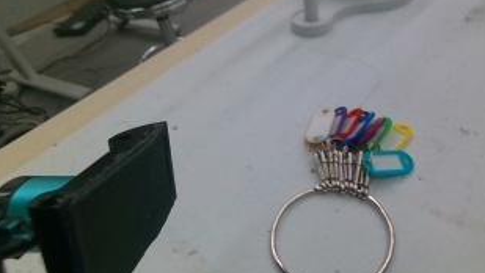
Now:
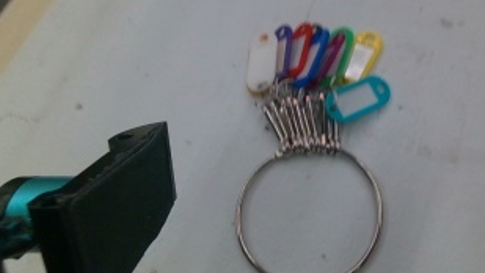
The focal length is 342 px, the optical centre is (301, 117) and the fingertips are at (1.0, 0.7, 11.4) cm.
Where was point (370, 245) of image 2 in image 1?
[378, 272]
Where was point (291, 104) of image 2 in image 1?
[336, 154]
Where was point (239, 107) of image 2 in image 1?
[295, 153]
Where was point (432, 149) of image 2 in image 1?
[442, 212]
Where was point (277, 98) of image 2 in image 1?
[326, 149]
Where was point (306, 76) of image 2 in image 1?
[353, 137]
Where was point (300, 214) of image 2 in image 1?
[325, 235]
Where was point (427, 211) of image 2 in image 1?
[431, 256]
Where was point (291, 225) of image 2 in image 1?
[315, 242]
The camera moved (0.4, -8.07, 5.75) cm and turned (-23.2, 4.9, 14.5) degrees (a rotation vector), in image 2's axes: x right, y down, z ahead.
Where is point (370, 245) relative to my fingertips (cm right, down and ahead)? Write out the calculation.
In image 1: (378, 272)
Lens distortion: small
Corrected for the turn = (378, 272) rotated by (23.2, -4.9, -14.5) degrees = (359, 106)
Disparity in y = 106 − 245 = -139 px
Pixels from centre = 106 − 117 = -11 px
Depth = (focal length × move down − pixels from centre × move ahead) ÷ disparity = (342 × (-8.07) − (-11) × 5.75) ÷ (-139) = (-2759.94 − (-63.25)) ÷ (-139) = -2696.69 ÷ (-139) = 19.4 cm
Right of the camera = (x − centre x) × depth ÷ focal length = (370 − 301) × 19.4 ÷ 342 = 3.9 cm
Down from the camera = (y − centre y) × depth ÷ focal length = (245 − 117) × 19.4 ÷ 342 = 7.3 cm
Offset = (right, down, depth) − fingertips = (3.9, 7.3, 19.4) − (1.0, 0.7, 11.4) = (2.9, 6.6, 8.0) cm
Between the fingers? no
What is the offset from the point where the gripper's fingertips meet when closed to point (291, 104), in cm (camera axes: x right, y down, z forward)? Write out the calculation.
In image 1: (336, 154)
Lens distortion: small
Corrected for the turn = (336, 154) rotated by (23.2, -4.9, -14.5) degrees = (298, 7)
Disparity in y = 7 − 104 = -97 px
Pixels from centre = 7 − 117 = -110 px
Depth = (focal length × move down − pixels from centre × move ahead) ÷ disparity = (342 × (-8.07) − (-110) × 5.75) ÷ (-97) = (-2759.94 − (-632.5)) ÷ (-97) = -2127.44 ÷ (-97) = 21.9 cm
Right of the camera = (x − centre x) × depth ÷ focal length = (291 − 301) × 21.9 ÷ 342 = -0.6 cm
Down from the camera = (y − centre y) × depth ÷ focal length = (104 − 117) × 21.9 ÷ 342 = -0.8 cm
Offset = (right, down, depth) − fingertips = (-0.6, -0.8, 21.9) − (1.0, 0.7, 11.4) = (-1.6, -1.5, 10.5) cm
Between the fingers? no
